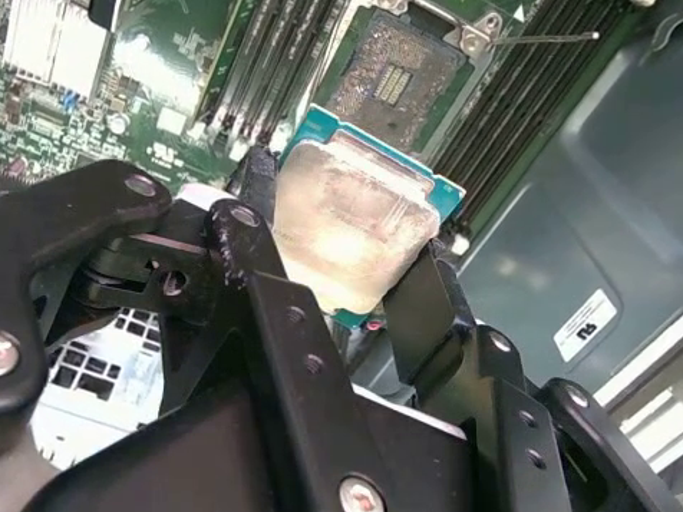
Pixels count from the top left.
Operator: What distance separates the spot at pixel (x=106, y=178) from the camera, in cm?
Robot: Maybe 10 centimeters.
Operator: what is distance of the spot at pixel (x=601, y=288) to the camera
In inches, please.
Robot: About 9 inches from the camera.
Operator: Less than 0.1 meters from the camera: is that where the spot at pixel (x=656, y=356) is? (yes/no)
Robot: no
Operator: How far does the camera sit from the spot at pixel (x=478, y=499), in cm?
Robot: Its depth is about 8 centimeters.
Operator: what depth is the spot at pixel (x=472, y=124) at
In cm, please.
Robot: It's roughly 30 centimeters from the lens.
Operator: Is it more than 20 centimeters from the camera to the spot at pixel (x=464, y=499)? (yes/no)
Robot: no
